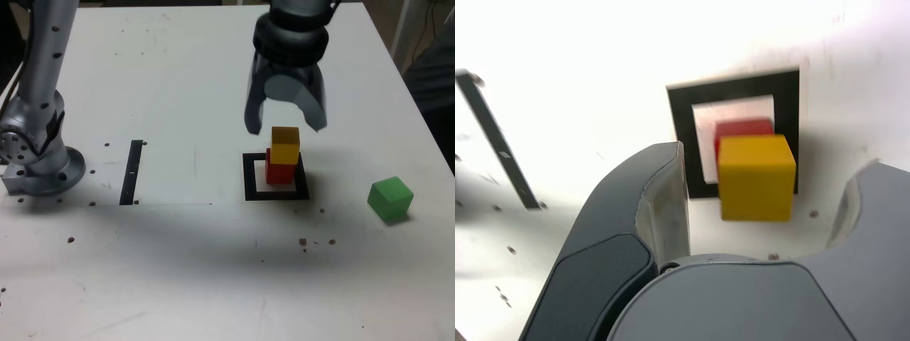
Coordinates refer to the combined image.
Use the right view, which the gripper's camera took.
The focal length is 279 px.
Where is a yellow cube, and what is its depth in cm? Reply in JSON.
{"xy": [757, 177], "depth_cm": 15.8}
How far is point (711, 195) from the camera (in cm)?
25.9
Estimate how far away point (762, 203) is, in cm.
16.7
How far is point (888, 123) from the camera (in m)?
0.201
